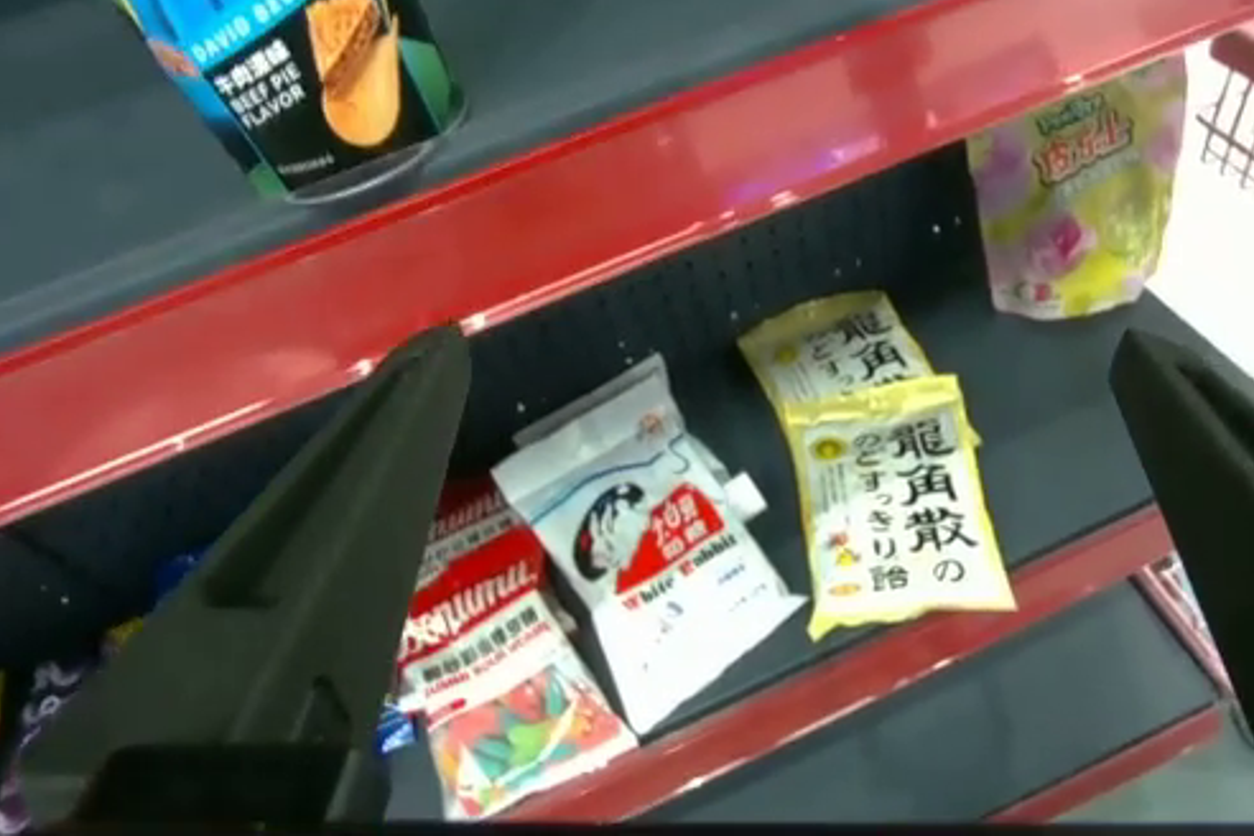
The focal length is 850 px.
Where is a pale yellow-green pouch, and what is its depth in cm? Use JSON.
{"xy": [906, 564], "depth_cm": 55.4}
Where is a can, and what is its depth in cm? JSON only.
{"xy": [271, 6], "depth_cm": 19.6}
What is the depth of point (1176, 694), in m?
0.857
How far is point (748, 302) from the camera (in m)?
0.707
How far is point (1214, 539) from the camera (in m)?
0.100
